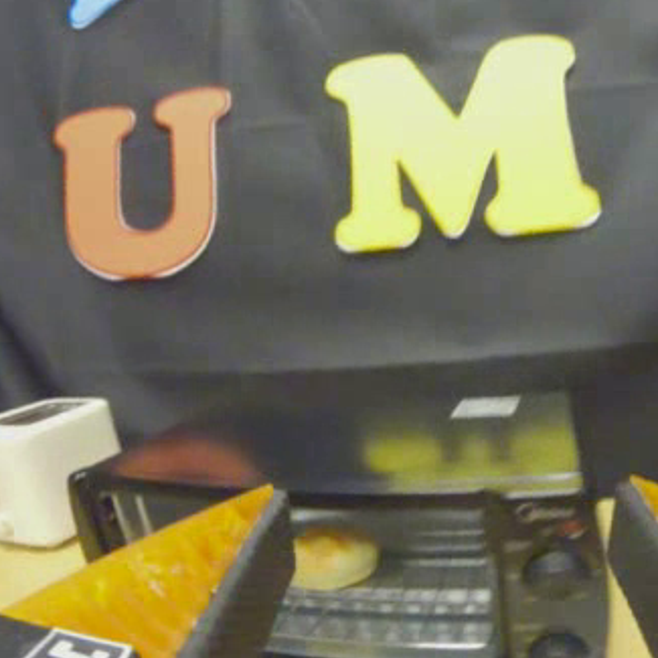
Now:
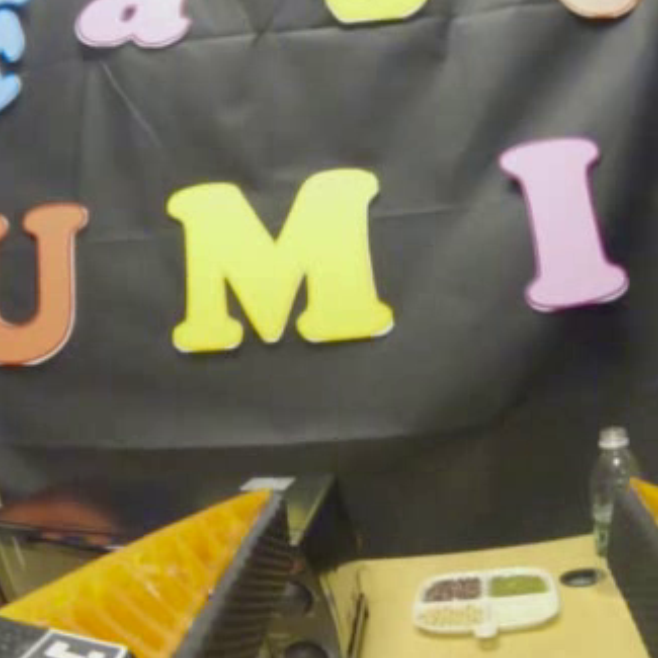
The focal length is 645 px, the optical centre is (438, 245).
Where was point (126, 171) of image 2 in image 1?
[274, 49]
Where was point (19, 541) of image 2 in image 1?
[140, 493]
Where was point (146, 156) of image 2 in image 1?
[298, 32]
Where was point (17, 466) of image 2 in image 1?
[141, 399]
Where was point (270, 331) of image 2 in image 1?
[453, 223]
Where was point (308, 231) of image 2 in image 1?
[496, 106]
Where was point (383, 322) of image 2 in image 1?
[589, 210]
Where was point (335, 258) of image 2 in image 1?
[528, 135]
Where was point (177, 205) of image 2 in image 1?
[337, 82]
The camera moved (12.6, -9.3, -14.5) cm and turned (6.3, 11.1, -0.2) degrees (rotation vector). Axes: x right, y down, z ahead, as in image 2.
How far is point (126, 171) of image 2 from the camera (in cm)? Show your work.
Same point in image 1: (274, 49)
Lens distortion: too large to triangulate
Depth by eye: about 103.6 cm
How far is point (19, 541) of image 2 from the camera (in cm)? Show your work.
Same point in image 1: (140, 493)
Lens distortion: too large to triangulate
Depth by eye: about 45.7 cm
